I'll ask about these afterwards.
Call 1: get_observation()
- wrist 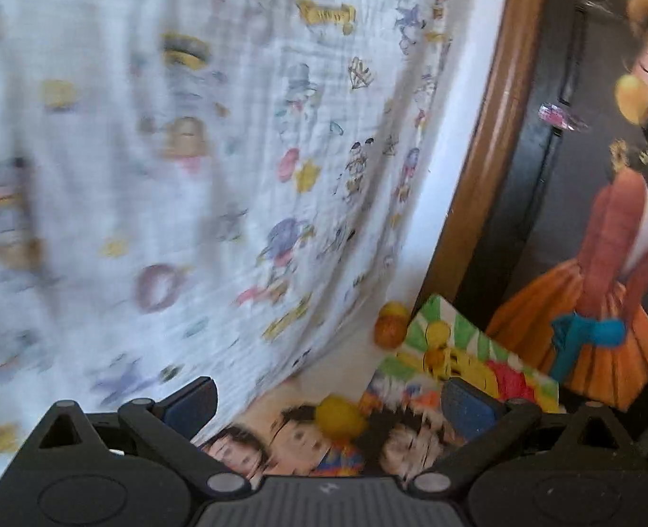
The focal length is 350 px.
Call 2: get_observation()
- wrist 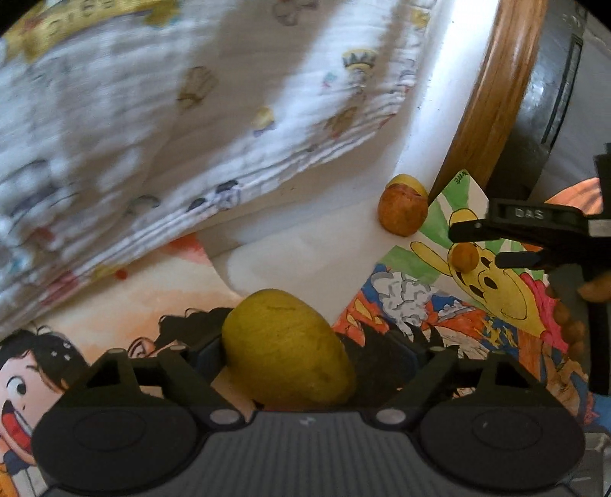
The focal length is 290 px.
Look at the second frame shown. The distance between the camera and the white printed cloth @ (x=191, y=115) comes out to 109 mm.
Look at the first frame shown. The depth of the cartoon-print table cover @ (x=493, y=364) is 661 mm.
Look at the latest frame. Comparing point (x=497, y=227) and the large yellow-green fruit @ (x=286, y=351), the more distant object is point (x=497, y=227).
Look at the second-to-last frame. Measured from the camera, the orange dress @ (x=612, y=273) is 710 mm away.
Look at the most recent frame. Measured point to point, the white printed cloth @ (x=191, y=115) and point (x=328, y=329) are 119 mm apart.
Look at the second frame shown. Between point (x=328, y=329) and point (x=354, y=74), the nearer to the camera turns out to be point (x=328, y=329).
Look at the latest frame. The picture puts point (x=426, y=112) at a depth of 363 mm.
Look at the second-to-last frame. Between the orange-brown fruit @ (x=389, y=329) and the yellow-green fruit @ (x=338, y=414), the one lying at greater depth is the orange-brown fruit.
